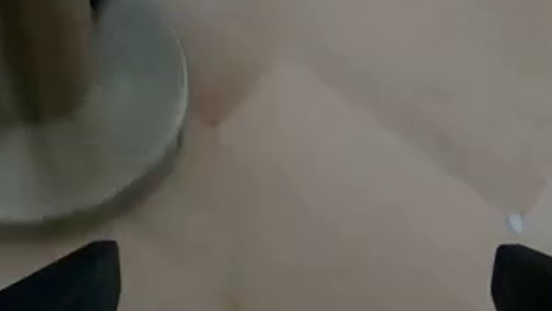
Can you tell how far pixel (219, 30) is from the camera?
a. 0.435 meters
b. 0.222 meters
b
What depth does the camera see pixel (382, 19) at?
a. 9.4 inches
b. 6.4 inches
a
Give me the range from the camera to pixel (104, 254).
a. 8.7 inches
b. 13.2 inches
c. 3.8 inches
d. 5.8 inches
c
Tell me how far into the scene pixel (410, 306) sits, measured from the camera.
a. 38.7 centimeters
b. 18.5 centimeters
b
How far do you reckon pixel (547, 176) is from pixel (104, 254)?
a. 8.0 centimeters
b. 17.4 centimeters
b
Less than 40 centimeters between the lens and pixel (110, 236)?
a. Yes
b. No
a
